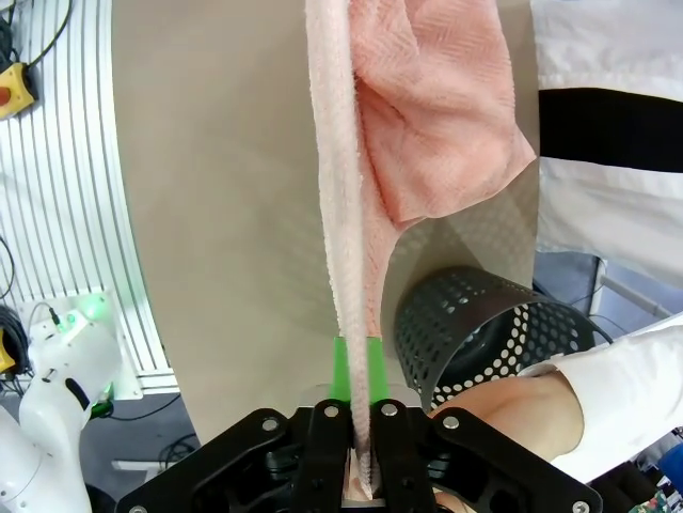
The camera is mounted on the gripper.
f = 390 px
* **the spot at pixel 94,211 depth estimate (m):** 0.569
* **distance the spot at pixel 437,177 to the spot at pixel 295,55 (m):** 0.243
* **Euclidean distance the spot at pixel 94,211 to the spot at pixel 241,261 (m):** 0.314
